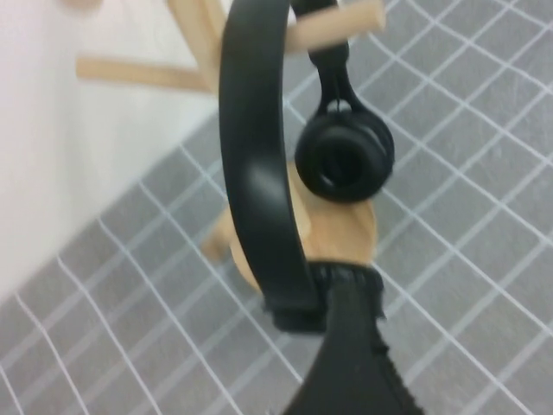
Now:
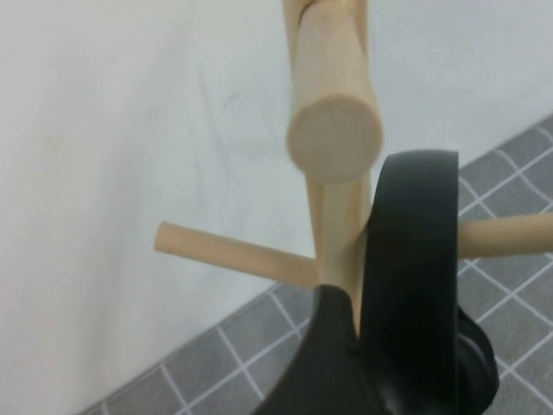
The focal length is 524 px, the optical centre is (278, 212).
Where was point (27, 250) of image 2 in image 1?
out of view
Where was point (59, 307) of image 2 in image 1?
[39, 148]
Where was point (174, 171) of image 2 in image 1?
[106, 15]
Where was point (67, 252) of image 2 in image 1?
[32, 100]
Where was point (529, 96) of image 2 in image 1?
out of view
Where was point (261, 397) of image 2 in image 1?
[222, 200]
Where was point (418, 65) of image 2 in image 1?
out of view
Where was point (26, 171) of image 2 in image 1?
out of view
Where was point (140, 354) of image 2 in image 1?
[120, 180]
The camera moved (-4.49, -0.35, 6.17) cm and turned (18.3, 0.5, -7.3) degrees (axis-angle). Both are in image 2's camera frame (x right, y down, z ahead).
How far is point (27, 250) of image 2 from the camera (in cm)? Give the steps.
Same point in image 1: out of view, so can't triangulate
Estimated depth: about 29.4 cm
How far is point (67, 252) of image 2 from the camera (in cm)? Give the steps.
Same point in image 1: (32, 100)
Lens distortion: small
With the camera's turn undone = (32, 100) rotated by (-18.3, -0.5, 7.3) degrees = (38, 239)
Parallax in x = 38 - 67 = -29 px
Pixels from centre = 38 - 278 = -240 px
Depth = (focal length * move right - pixels from centre * move ahead) / parallax = (524 * (-4.49) - (-240) * 6.17) / (-29) = (-2352.76 - (-1480.8)) / (-29) = -871.96 / (-29) = 30.1 cm
